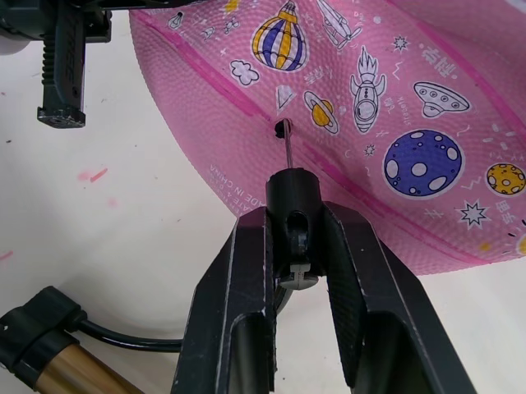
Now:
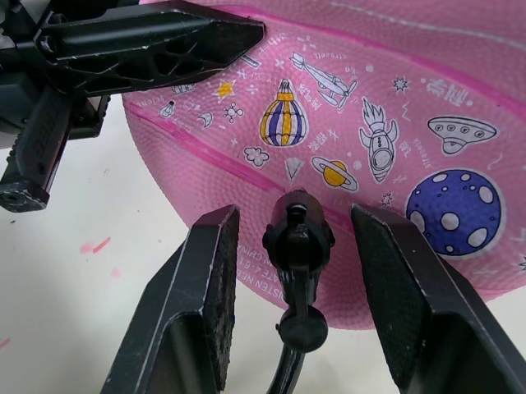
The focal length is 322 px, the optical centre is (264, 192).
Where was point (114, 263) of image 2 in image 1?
[112, 192]
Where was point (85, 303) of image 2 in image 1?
[85, 227]
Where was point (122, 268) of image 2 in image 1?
[120, 198]
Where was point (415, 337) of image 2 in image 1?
on the gripper
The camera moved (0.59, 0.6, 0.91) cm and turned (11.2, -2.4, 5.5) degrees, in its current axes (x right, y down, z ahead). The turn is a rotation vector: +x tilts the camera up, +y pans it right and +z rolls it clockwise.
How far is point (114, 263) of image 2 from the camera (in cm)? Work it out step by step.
In image 1: (112, 192)
Lens distortion: small
Without the rotation = (112, 192) rotated by (-11.2, 2.4, -5.5) degrees = (129, 269)
Shift in x = 129 - 114 = 15 px
Pixels from centre = 129 - 264 = -135 px
Depth = (focal length * move right - pixels from centre * move ahead) / shift = (322 * 0.59 - (-135) * 0.91) / 15 = (189.98 - (-122.85)) / 15 = 312.83 / 15 = 20.9 cm
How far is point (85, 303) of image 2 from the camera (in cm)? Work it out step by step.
In image 1: (85, 227)
Lens distortion: small
Without the rotation = (85, 227) rotated by (-11.2, 2.4, -5.5) degrees = (102, 308)
Shift in x = 102 - 85 = 17 px
Pixels from centre = 102 - 264 = -162 px
Depth = (focal length * move right - pixels from centre * move ahead) / shift = (322 * 0.59 - (-162) * 0.91) / 17 = (189.98 - (-147.42)) / 17 = 337.4 / 17 = 19.8 cm
